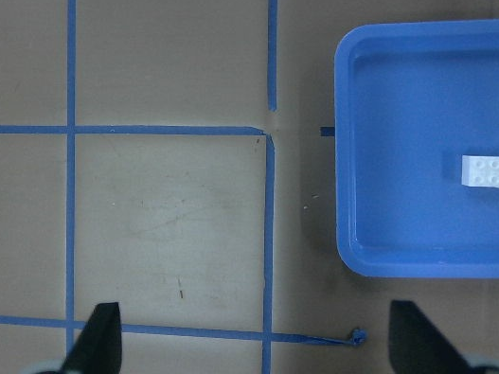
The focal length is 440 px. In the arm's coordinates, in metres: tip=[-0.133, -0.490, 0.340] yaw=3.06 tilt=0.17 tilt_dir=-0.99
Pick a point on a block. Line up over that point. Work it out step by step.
Block: pixel (482, 170)
Spot straight below the gripper: (267, 202)
Error right in the image ≈ 0.224 m
Error up in the image ≈ 0.033 m
Image right, in the arm's axes = (cos(yaw), sin(yaw)) = (cos(3.06), sin(3.06)) = (-0.997, 0.082)
Image up, in the arm's axes = (-sin(yaw), cos(yaw)) = (-0.082, -0.997)
Move = error right × image right + error up × image up = 0.224 × (-0.997, 0.082) + 0.033 × (-0.082, -0.997) = (-0.226, -0.015) m
New position = tip + move = (-0.133, -0.490) + (-0.226, -0.015) = (-0.359, -0.505) m
Length of the move = √((-0.226)² + (-0.015)²) = 0.226 m
Lined up before moving (within 0.02 m)? 0.226 ≥ 0.02, so no
